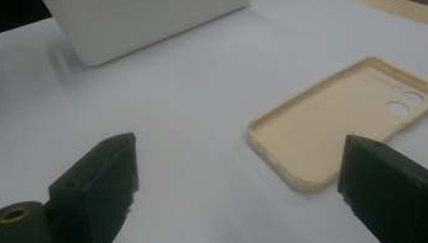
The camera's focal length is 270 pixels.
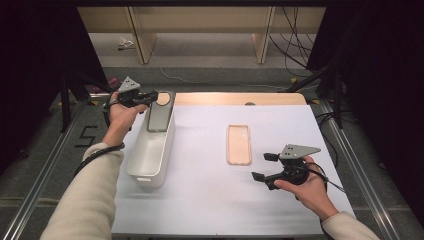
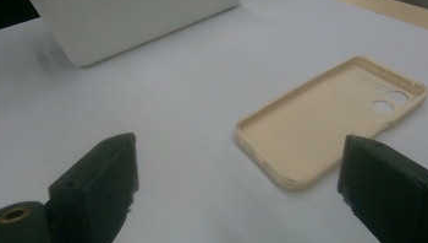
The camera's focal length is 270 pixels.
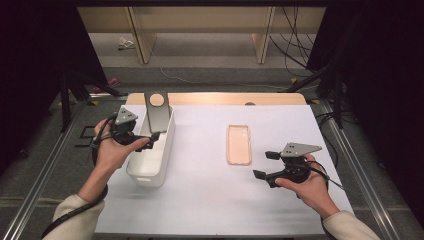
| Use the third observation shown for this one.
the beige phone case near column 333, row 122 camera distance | 0.234 metres |
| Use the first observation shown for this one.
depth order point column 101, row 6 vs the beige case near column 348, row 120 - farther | Point column 101, row 6 |
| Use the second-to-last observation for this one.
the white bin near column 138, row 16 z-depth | 0.335 metres |
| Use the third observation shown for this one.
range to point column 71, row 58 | 0.324 metres |
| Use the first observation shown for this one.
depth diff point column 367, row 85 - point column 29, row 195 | 0.043 metres |
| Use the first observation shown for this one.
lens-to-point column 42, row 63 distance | 0.364 metres |
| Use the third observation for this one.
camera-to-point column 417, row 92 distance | 0.244 metres |
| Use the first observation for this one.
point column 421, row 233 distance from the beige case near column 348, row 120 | 0.180 metres |
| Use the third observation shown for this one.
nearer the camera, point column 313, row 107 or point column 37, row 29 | Point column 313, row 107 |
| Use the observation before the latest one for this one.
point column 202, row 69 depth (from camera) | 0.311 metres |
